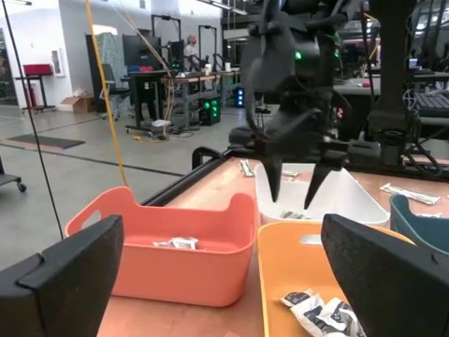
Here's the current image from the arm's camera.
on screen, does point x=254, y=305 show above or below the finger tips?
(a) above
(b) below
(b)
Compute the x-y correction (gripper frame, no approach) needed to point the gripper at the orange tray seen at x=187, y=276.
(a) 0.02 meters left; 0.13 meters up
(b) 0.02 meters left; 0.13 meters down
(b)
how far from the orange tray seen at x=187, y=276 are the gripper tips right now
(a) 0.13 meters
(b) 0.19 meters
(b)
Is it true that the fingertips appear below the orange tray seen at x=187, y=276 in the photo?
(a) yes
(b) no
(b)
